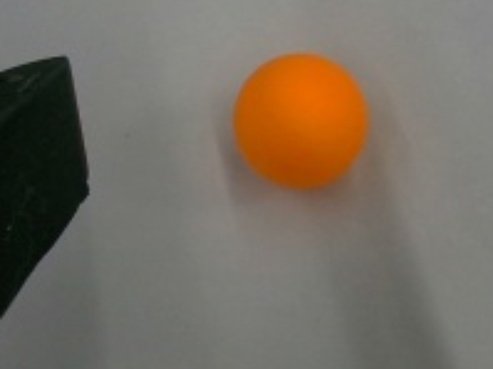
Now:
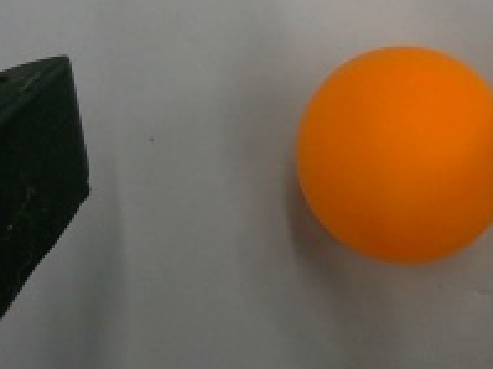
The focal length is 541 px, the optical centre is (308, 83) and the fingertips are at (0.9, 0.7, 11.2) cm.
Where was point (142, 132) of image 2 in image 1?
[120, 130]
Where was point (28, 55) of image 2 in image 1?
[28, 59]
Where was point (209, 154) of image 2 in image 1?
[170, 145]
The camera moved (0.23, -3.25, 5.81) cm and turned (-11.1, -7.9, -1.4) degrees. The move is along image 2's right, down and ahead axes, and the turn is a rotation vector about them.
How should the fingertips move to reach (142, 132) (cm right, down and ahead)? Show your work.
Match in image 1: (120, 130)
Lens distortion: small
Without the rotation = (120, 130) rotated by (11.1, 7.9, 1.4) degrees = (200, 21)
Disparity in y = 21 - 132 = -111 px
Pixels from centre = 21 - 83 = -62 px
Depth = (focal length * move down - pixels from centre * move ahead) / disparity = (541 * (-3.25) - (-62) * 5.81) / (-111) = (-1758.25 - (-360.22)) / (-111) = -1398.03 / (-111) = 12.6 cm
Right of the camera = (x - centre x) * depth / focal length = (142 - 308) * 12.6 / 541 = -3.9 cm
Down from the camera = (y - centre y) * depth / focal length = (132 - 83) * 12.6 / 541 = 1.1 cm
From the fingertips = (right, down, depth) - fingertips = (-3.9, 1.1, 12.6) - (0.9, 0.7, 11.2) = (-4.8, 0.4, 1.4) cm
If I closed now, would that point be between the fingertips? maybe
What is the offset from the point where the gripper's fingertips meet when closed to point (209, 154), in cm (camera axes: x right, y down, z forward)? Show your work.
Match in image 1: (170, 145)
Lens distortion: small
Without the rotation = (170, 145) rotated by (11.1, 7.9, 1.4) degrees = (248, 37)
Disparity in y = 37 - 154 = -117 px
Pixels from centre = 37 - 83 = -46 px
Depth = (focal length * move down - pixels from centre * move ahead) / disparity = (541 * (-3.25) - (-46) * 5.81) / (-117) = (-1758.25 - (-267.26)) / (-117) = -1490.99 / (-117) = 12.7 cm
Right of the camera = (x - centre x) * depth / focal length = (209 - 308) * 12.7 / 541 = -2.3 cm
Down from the camera = (y - centre y) * depth / focal length = (154 - 83) * 12.7 / 541 = 1.7 cm
From the fingertips = (right, down, depth) - fingertips = (-2.3, 1.7, 12.7) - (0.9, 0.7, 11.2) = (-3.2, 1.0, 1.5) cm
If I closed now, would that point be between the fingertips? maybe
